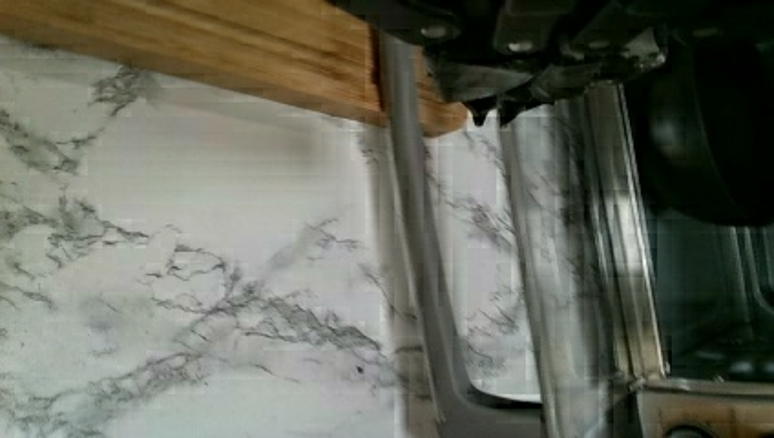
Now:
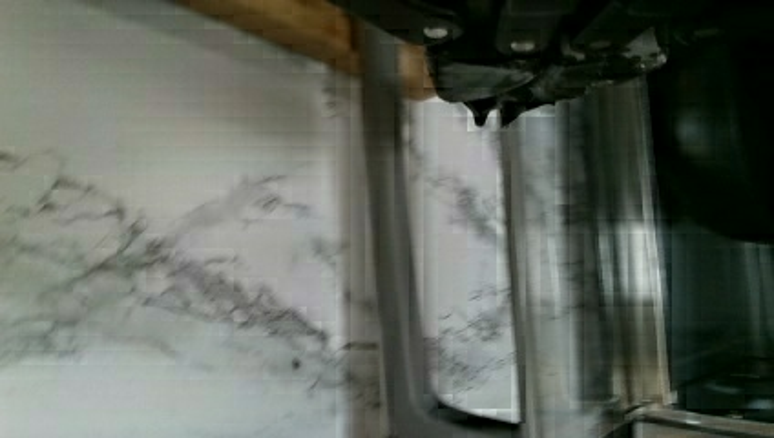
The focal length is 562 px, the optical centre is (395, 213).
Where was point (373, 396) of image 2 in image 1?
[420, 390]
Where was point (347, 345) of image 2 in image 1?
[397, 350]
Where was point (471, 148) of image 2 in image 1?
[481, 171]
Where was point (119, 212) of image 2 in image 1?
[222, 265]
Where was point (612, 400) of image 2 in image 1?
[616, 374]
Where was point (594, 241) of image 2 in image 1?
[591, 237]
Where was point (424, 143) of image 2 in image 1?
[441, 173]
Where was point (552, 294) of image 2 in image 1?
[558, 287]
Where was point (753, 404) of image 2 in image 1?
[735, 367]
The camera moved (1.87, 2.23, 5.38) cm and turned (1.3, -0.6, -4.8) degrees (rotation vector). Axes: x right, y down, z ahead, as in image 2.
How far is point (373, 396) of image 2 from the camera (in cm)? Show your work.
Same point in image 1: (420, 390)
Lens distortion: small
With the camera's turn undone = (420, 390) rotated by (-1.3, 0.6, 4.8) degrees = (411, 406)
Parallax in x = 411 - 373 = 38 px
Pixels from centre = 411 - 395 = 16 px
Depth = (focal length * move right - pixels from centre * move ahead) / parallax = (562 * 1.87 - 16 * 5.38) / 38 = (1050.94 - 86.08) / 38 = 964.86 / 38 = 25.4 cm
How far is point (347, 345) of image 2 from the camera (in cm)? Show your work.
Same point in image 1: (397, 350)
Lens distortion: small
With the camera's turn undone = (397, 350) rotated by (-1.3, 0.6, 4.8) degrees = (391, 364)
Parallax in x = 391 - 347 = 44 px
Pixels from centre = 391 - 395 = -4 px
Depth = (focal length * move right - pixels from centre * move ahead) / parallax = (562 * 1.87 - (-4) * 5.38) / 44 = (1050.94 - (-21.52)) / 44 = 1072.46 / 44 = 24.4 cm
